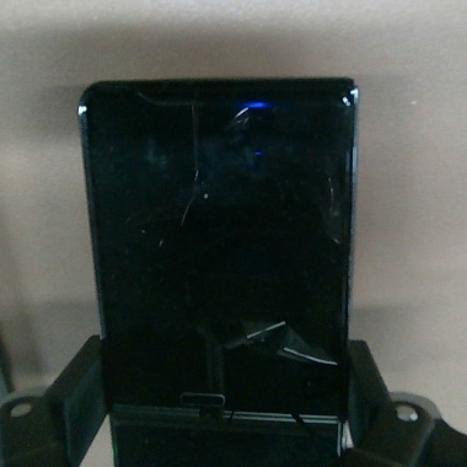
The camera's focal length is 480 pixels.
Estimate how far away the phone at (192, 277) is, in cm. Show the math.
Actual span ≈ 7.1 cm
Opposite edges: (96, 277), (349, 277)
Apparent span = 349 - 96 = 253 px
Distance = focal length · actual span / apparent span = 480 · 7.1 / 253 = 13.5 cm
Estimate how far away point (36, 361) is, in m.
0.162
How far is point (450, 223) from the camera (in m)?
0.151
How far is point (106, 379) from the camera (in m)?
0.141
